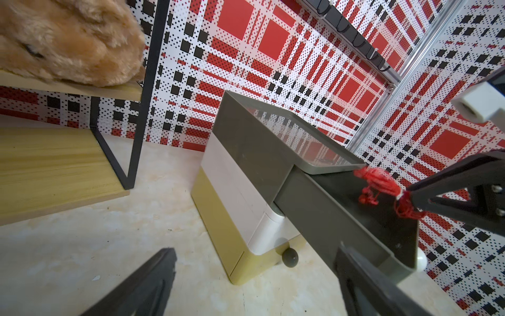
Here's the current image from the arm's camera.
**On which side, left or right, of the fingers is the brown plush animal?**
left

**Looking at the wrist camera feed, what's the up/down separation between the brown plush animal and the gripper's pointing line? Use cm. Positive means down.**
-10.1

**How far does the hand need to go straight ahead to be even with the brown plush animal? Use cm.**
10.9

